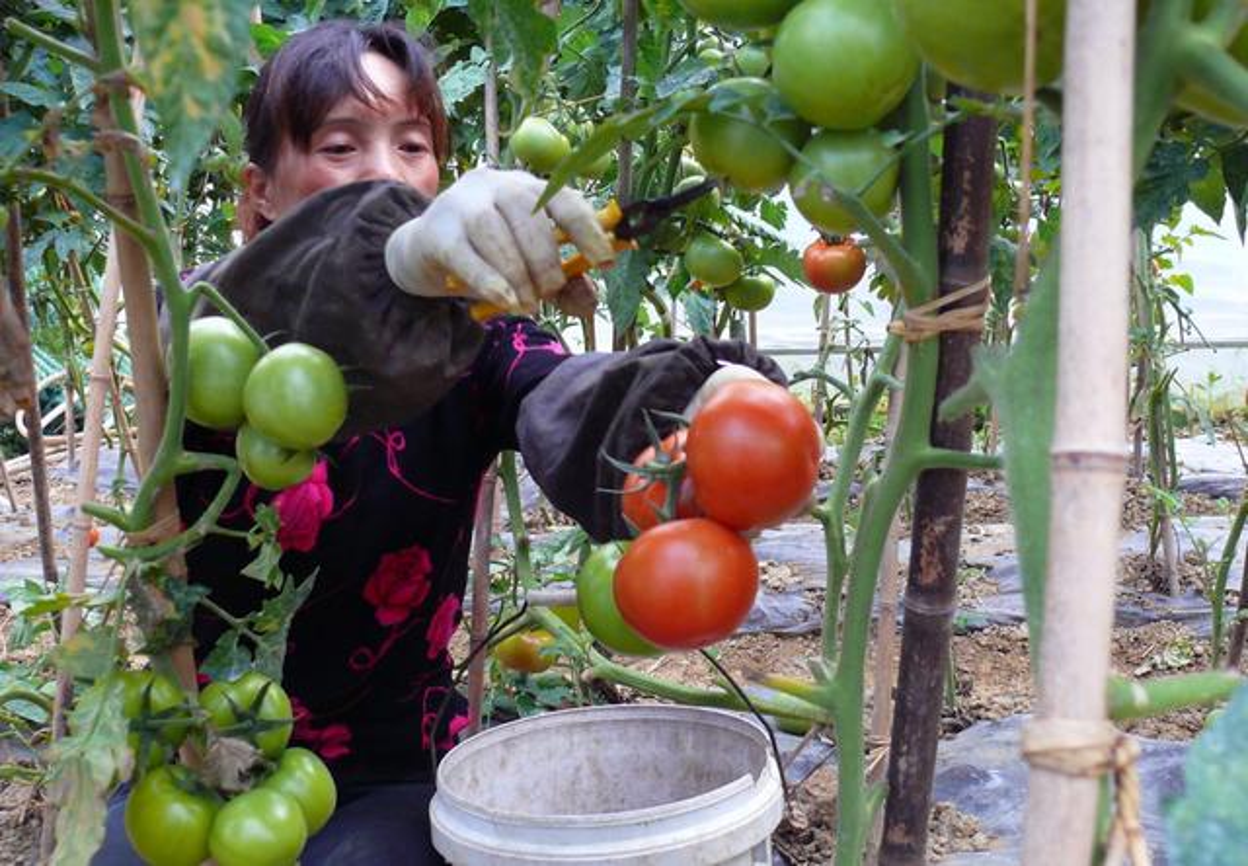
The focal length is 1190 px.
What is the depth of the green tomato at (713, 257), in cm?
131.4
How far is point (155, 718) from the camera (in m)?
0.645
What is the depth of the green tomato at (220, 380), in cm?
64.4
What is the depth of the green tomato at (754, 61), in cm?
80.6
